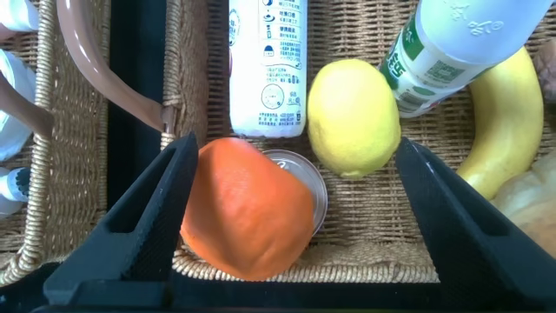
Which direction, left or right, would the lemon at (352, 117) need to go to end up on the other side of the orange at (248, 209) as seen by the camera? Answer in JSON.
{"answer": "left"}

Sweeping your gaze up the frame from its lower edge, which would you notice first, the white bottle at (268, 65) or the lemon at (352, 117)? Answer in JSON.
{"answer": "the lemon"}

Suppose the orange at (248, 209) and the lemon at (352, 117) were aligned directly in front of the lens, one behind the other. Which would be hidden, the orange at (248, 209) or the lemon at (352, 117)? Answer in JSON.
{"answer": "the lemon"}

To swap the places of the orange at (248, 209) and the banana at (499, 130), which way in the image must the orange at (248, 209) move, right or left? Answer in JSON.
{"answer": "right"}

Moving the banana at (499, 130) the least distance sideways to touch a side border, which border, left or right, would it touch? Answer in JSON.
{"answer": "right"}

